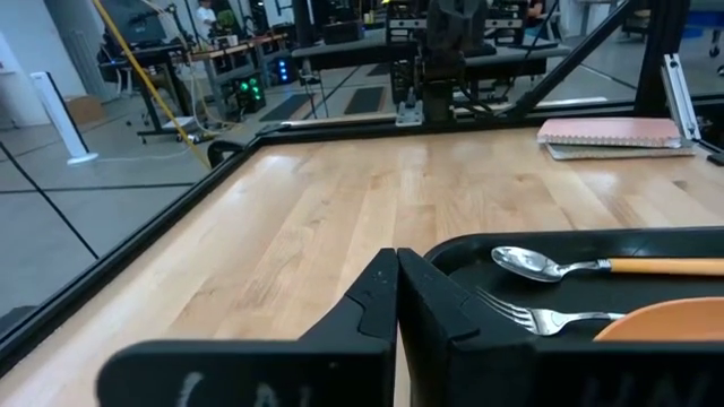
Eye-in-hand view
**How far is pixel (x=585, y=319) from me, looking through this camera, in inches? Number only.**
10.6

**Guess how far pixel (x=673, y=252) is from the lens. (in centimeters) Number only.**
31.8

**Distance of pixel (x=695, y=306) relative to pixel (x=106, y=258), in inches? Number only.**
20.8

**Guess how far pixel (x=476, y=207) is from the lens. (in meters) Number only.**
0.439

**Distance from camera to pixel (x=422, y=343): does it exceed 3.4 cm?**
Yes

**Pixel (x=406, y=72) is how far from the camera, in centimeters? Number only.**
70.6

